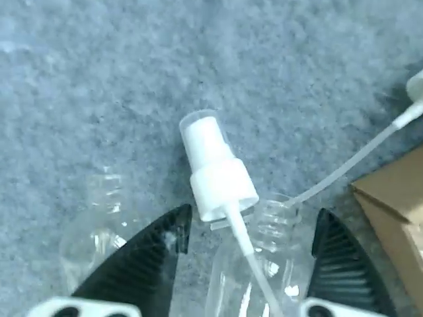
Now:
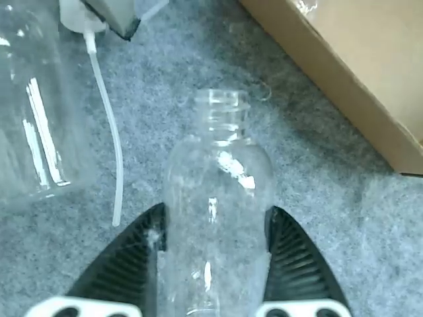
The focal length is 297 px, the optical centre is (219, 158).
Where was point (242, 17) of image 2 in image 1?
[364, 231]
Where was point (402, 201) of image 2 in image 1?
out of view
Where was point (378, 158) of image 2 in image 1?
out of view
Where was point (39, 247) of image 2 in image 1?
out of view
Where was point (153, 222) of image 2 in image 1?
on the gripper
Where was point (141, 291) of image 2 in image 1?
on the gripper
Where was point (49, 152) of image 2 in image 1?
out of view
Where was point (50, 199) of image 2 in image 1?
out of view
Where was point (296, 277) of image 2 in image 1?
on the gripper
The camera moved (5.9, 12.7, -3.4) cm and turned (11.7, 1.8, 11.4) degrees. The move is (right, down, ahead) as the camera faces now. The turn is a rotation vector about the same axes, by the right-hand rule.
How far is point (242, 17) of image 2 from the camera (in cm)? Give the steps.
Match in image 1: (364, 231)
Lens distortion: small
Corrected for the turn = (364, 231) rotated by (-11.7, -1.8, -11.4) degrees = (380, 266)
Parallax in y = 266 - 17 = 249 px
Pixels from centre = 266 - 158 = 108 px
Depth = (focal length * move down - pixels from centre * move ahead) / parallax = (297 * 12.7 - 108 * (-3.4)) / 249 = (3771.9 - (-367.2)) / 249 = 4139.1 / 249 = 16.6 cm
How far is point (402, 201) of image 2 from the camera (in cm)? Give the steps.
Match in image 1: out of view, so can't triangulate
Depth ≈ 16.6 cm
